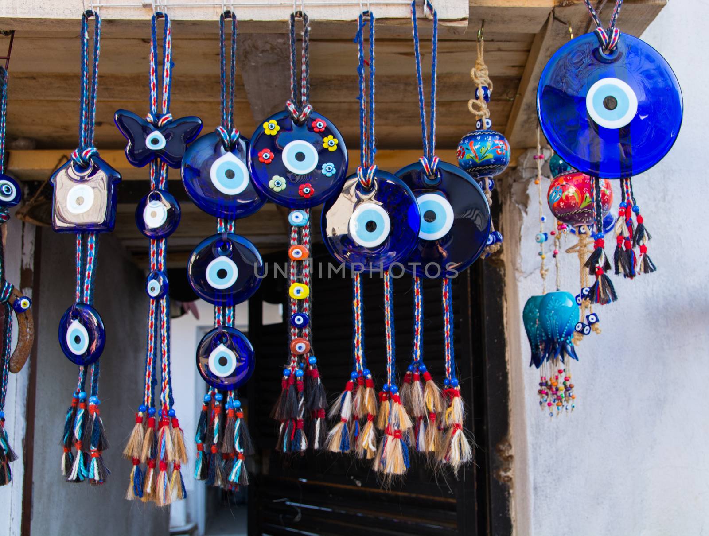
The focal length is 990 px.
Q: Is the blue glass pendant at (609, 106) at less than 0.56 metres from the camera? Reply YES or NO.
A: NO
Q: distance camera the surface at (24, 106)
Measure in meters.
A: around 1.32 metres
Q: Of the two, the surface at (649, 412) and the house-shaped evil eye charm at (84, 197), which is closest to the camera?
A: the house-shaped evil eye charm at (84, 197)
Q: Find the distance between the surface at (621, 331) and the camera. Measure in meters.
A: around 1.33 metres
